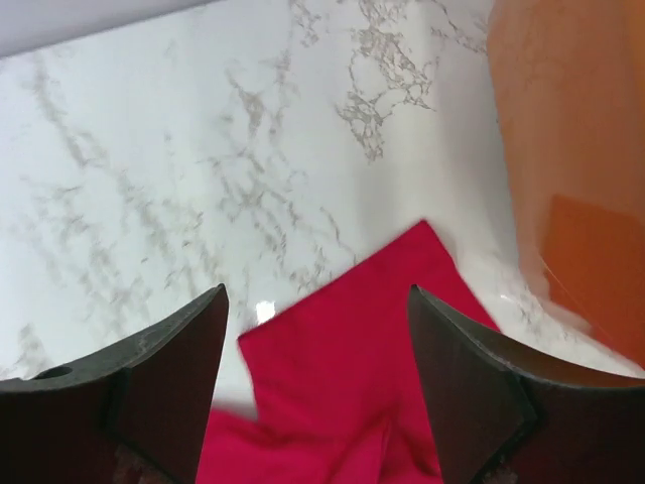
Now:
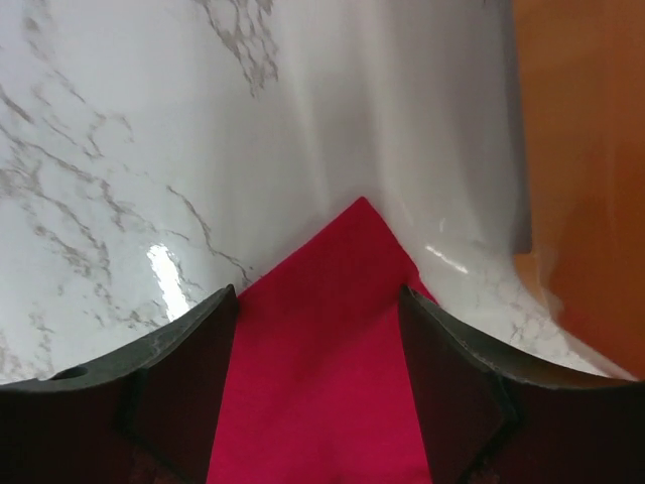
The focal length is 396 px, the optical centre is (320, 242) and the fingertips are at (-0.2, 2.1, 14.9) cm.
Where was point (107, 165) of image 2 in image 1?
[293, 195]
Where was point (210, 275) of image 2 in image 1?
[337, 256]
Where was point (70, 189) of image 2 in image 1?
[274, 206]
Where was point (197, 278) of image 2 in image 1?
[330, 257]
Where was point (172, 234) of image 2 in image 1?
[320, 232]
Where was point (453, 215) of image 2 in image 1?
[479, 234]
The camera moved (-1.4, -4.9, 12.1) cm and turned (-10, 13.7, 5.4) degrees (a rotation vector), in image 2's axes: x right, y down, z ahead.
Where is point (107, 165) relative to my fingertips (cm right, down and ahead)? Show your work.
Match in image 1: (293, 195)
Lens distortion: small
Without the rotation = (293, 195) rotated by (10, -13.7, -5.4) degrees = (183, 126)
Parallax in x = 183 - 107 = 76 px
Pixels from centre = 183 - 320 = -137 px
Depth = (focal length · move right - pixels from centre · move ahead) / parallax = (396 · (-1.4) - (-137) · 12.1) / 76 = (-554.4 - (-1657.7)) / 76 = 1103.3 / 76 = 14.5 cm
Right of the camera ≈ -7.9 cm
Down from the camera ≈ -2.9 cm
Offset = (right, down, depth) - fingertips = (-7.9, -2.9, 14.5) - (-0.2, 2.1, 14.9) = (-7.7, -5.0, -0.4) cm
Between the fingers? no
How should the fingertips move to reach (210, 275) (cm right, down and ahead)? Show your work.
Match in image 1: (337, 256)
Lens distortion: small
Without the rotation = (337, 256) rotated by (10, -13.7, -5.4) degrees = (239, 189)
Parallax in y = 189 - 275 = -86 px
Pixels from centre = 189 - 242 = -53 px
Depth = (focal length · move down - pixels from centre · move ahead) / parallax = (396 · (-4.9) - (-53) · 12.1) / (-86) = (-1940.4 - (-641.3)) / (-86) = -1299.1 / (-86) = 15.1 cm
Right of the camera = (x - centre x) · depth / focal length = (210 - 320) · 15.1 / 396 = -4.2 cm
Down from the camera = (y - centre y) · depth / focal length = (275 - 242) · 15.1 / 396 = 1.3 cm
Offset = (right, down, depth) - fingertips = (-4.2, 1.3, 15.1) - (-0.2, 2.1, 14.9) = (-4.0, -0.8, 0.2) cm
Between the fingers? maybe
